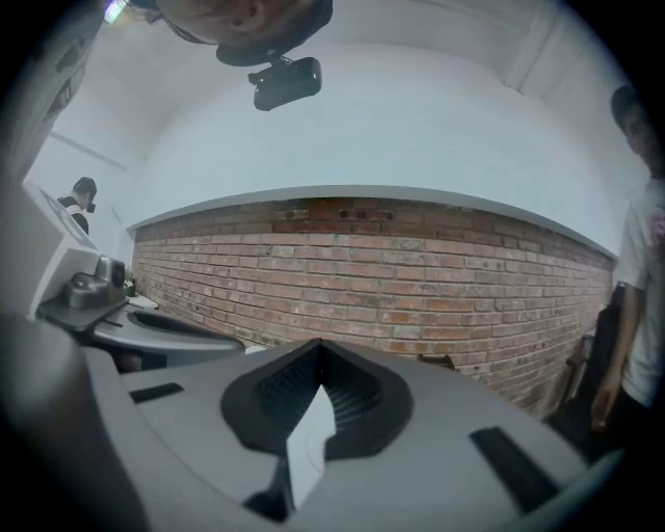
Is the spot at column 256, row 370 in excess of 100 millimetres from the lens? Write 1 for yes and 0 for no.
0
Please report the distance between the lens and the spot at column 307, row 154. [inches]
21.3 inches
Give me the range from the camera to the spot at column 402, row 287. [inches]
22.2 inches
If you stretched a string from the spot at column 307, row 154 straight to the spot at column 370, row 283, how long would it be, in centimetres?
56.5 centimetres
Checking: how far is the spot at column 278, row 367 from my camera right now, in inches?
2.7 inches
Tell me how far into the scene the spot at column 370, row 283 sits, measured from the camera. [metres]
0.590 metres
